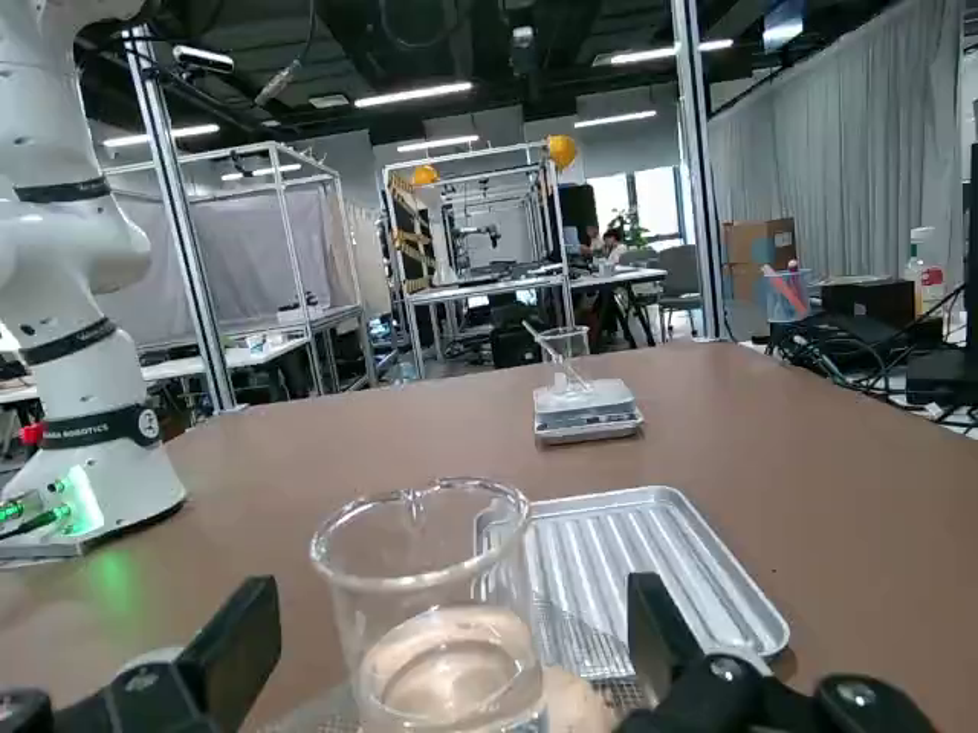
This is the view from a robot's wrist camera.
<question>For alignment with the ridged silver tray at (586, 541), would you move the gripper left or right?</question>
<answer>right</answer>
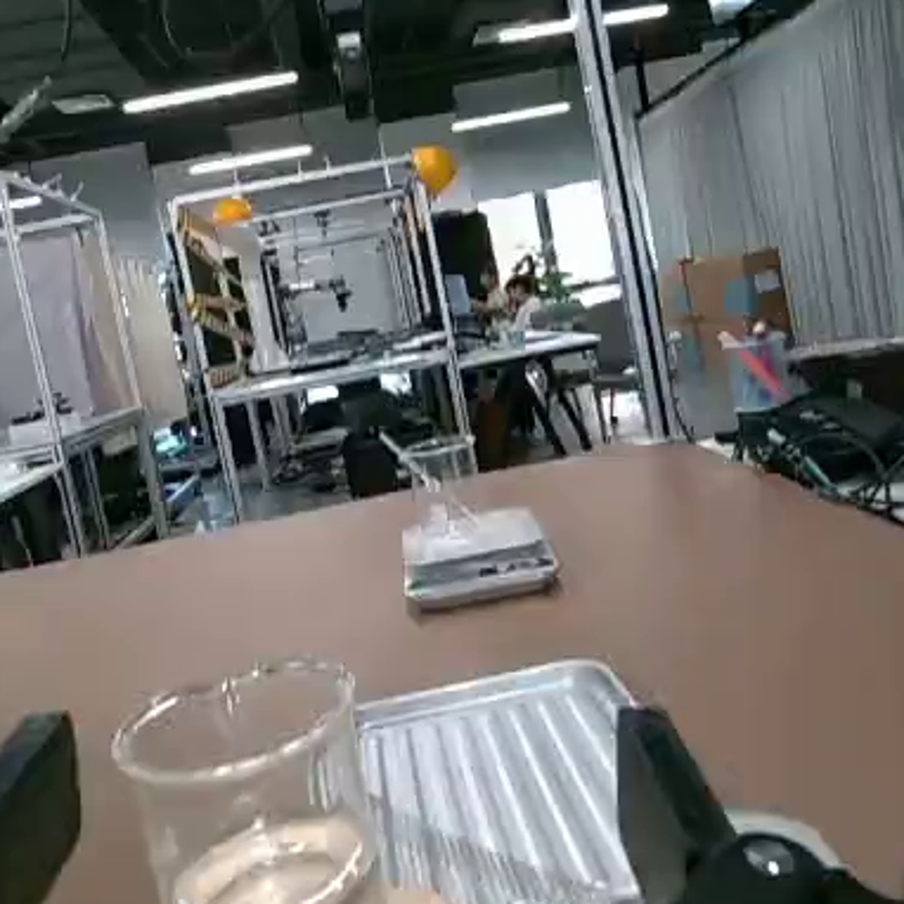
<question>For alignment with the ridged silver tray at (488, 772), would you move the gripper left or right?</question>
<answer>right</answer>
